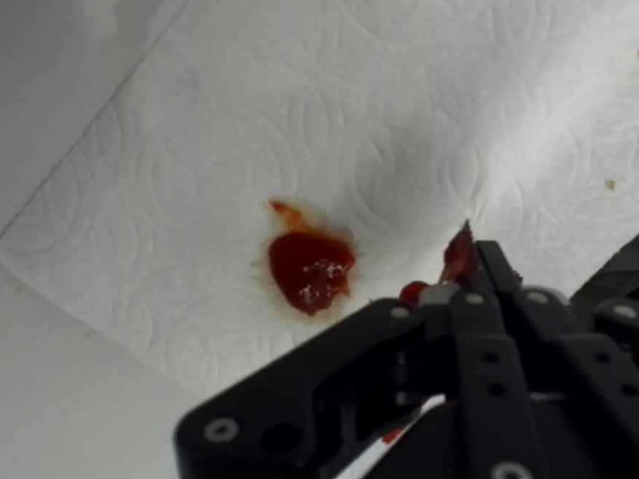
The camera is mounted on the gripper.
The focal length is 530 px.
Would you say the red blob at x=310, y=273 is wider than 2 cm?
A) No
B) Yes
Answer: B
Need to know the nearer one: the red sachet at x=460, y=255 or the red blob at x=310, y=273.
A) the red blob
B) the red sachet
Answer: B
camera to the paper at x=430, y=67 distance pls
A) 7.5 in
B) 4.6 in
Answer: A
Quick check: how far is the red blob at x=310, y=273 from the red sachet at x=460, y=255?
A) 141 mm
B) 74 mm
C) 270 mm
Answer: B
